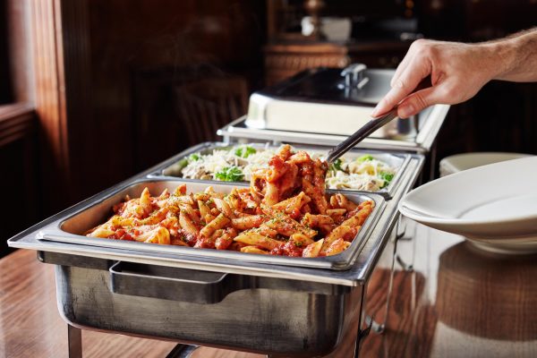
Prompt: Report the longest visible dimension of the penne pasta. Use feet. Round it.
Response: 1 ft.

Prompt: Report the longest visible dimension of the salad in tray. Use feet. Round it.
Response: 1 ft.

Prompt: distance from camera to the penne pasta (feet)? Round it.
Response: 4 ft.

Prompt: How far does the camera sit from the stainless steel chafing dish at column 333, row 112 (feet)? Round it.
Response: 5 ft.

